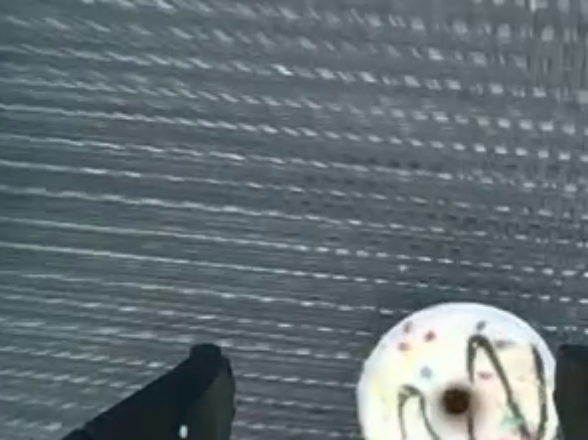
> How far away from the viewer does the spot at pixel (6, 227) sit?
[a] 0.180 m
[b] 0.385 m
[a] 0.180 m
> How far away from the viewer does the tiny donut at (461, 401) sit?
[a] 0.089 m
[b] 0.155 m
[b] 0.155 m
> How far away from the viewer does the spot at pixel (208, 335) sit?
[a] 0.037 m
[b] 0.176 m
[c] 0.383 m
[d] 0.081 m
[b] 0.176 m
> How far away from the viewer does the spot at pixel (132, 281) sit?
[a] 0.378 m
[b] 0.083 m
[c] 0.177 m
[c] 0.177 m
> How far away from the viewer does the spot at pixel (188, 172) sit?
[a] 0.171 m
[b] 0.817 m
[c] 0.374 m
[a] 0.171 m
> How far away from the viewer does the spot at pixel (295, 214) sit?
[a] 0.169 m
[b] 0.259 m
[a] 0.169 m
